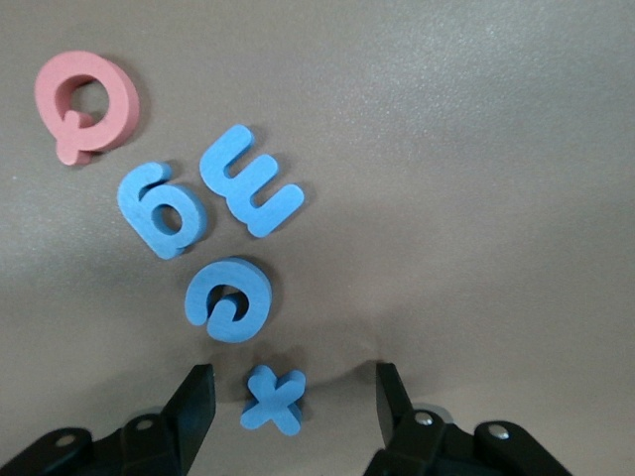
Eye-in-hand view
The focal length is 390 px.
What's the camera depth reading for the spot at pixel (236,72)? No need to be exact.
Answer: 14 centimetres
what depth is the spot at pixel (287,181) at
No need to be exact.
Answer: 14 centimetres
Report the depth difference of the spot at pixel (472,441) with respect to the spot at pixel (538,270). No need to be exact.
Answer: -4 centimetres
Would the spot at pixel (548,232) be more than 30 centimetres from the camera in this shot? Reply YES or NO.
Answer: NO
